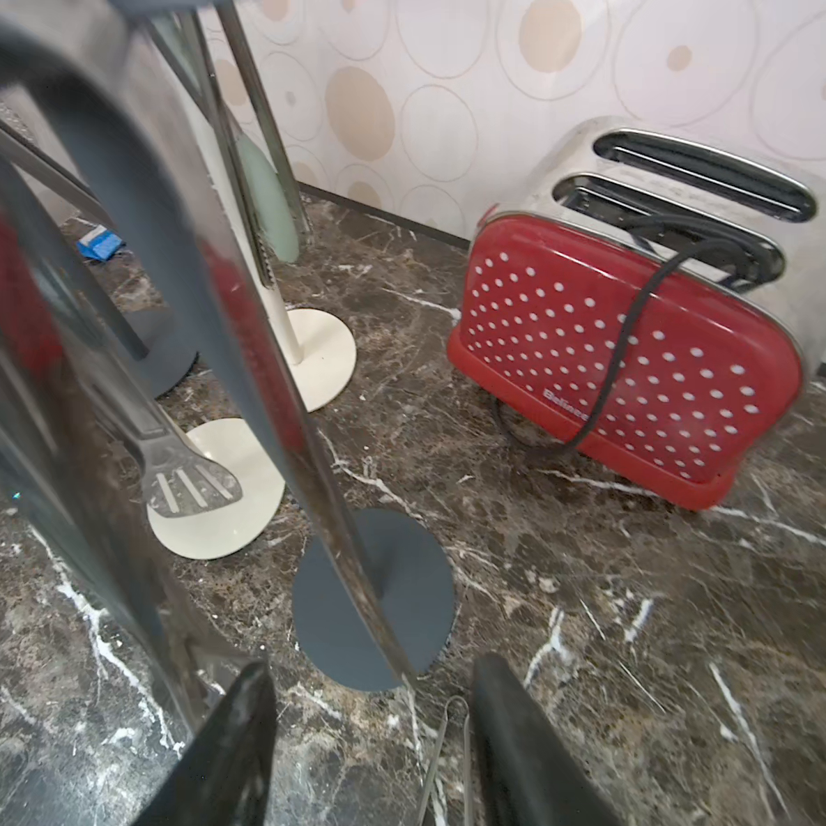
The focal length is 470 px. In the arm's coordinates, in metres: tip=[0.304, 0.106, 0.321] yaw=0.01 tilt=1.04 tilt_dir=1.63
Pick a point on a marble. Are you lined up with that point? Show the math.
Marble: pixel (767, 654)
Going straight down, the gripper lands at: (410, 724)
Gap right in the picture ≈ 0.271 m
Gap up in the picture ≈ 0.043 m
Picture right, in the arm's axes = (cos(yaw), sin(yaw)) = (cos(0.01), sin(0.01)) = (1.000, 0.010)
Picture up, in the arm's axes = (-sin(yaw), cos(yaw)) = (-0.010, 1.000)
Move = gap right · picture right + gap up · picture up = 0.271 · (1.000, 0.010) + 0.043 · (-0.010, 1.000) = (0.271, 0.046) m
Goal = tip + move = (0.304, 0.106) + (0.271, 0.046) = (0.575, 0.152) m
Distance to move = √(0.271² + 0.046²) = 0.275 m
Lined up (within 0.02 m)? 0.275 ≥ 0.02, so no
